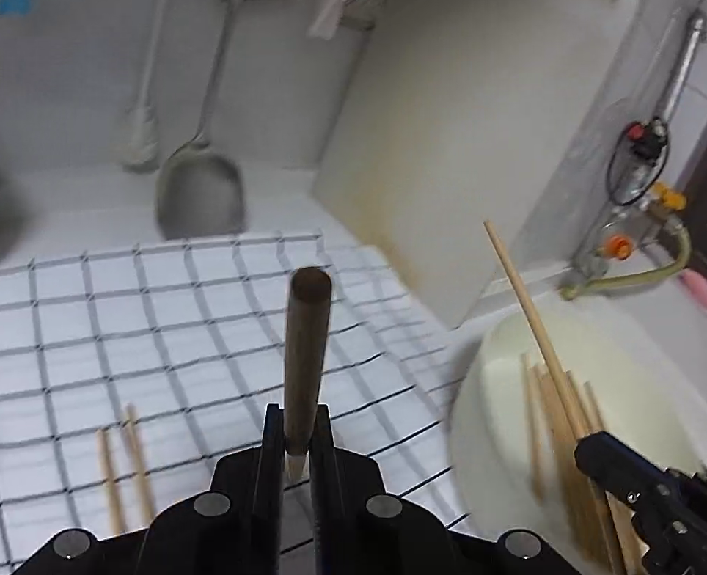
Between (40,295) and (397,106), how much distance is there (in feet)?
1.322

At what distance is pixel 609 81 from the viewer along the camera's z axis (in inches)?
12.55

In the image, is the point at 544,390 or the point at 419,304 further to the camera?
the point at 419,304

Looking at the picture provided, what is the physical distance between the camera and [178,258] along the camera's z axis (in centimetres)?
37.0

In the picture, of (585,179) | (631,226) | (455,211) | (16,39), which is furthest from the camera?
(631,226)

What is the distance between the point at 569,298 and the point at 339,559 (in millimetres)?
682

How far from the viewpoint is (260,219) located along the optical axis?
51.0 centimetres

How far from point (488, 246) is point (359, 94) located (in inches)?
9.51

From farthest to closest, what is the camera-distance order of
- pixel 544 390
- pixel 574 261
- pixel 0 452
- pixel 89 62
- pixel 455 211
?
pixel 574 261
pixel 455 211
pixel 544 390
pixel 89 62
pixel 0 452

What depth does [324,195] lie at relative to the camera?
0.579 metres

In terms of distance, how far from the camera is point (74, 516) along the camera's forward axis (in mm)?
193

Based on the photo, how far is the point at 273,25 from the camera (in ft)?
1.333

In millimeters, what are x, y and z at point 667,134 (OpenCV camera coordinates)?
(444, -213, 489)

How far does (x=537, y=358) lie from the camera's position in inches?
17.27

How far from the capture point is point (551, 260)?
60.1cm

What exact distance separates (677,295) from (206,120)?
671 mm

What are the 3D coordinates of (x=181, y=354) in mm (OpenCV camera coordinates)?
(-128, 50, 317)

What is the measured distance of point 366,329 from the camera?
0.411 meters

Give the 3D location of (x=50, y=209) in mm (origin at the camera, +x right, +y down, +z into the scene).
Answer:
(-306, -84, 378)

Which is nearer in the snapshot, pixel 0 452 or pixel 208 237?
pixel 0 452

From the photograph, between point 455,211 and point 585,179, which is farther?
point 585,179

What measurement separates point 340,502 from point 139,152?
1.384ft

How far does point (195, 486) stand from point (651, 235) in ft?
2.267
